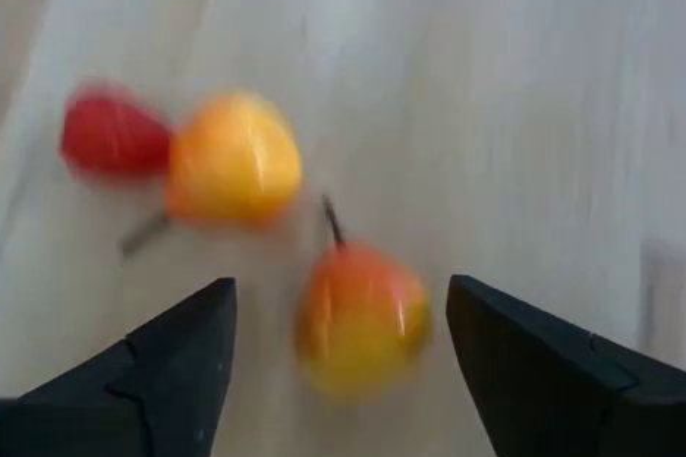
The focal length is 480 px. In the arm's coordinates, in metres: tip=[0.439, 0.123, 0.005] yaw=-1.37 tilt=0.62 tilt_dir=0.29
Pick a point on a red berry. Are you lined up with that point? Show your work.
Red berry: at (113, 135)
Going straight down, the gripper lands at: (354, 302)
Gap right in the image ≈ -0.056 m
Gap up in the image ≈ 0.038 m
Image right, in the arm's axes = (cos(yaw), sin(yaw)) = (cos(-1.37), sin(-1.37)) = (0.199, -0.980)
Image up, in the arm's axes = (-sin(yaw), cos(yaw)) = (0.980, 0.199)
Move = gap right × image right + gap up × image up = -0.056 × (0.199, -0.980) + 0.038 × (0.980, 0.199) = (0.026, 0.062) m
Target = tip + move = (0.439, 0.123) + (0.026, 0.062) = (0.465, 0.185) m
Distance to move = √(0.026² + 0.062²) = 0.067 m
Lined up (within 0.02 m)? 0.067 ≥ 0.02, so no
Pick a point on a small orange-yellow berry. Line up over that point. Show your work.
Small orange-yellow berry: at (358, 320)
Going straight down, the gripper lands at: (354, 302)
Gap right in the image ≈ 0.000 m
Gap up in the image ≈ -0.005 m
Image right, in the arm's axes = (cos(yaw), sin(yaw)) = (cos(-1.37), sin(-1.37)) = (0.199, -0.980)
Image up, in the arm's axes = (-sin(yaw), cos(yaw)) = (0.980, 0.199)
Move = gap right × image right + gap up × image up = 0.000 × (0.199, -0.980) + (-0.005) × (0.980, 0.199) = (-0.005, -0.001) m
Target = tip + move = (0.439, 0.123) + (-0.005, -0.001) = (0.434, 0.122) m
Distance to move = √((-0.005)² + (-0.001)²) = 0.005 m
Lined up already (within 0.02 m)? 0.005 < 0.02, so yes
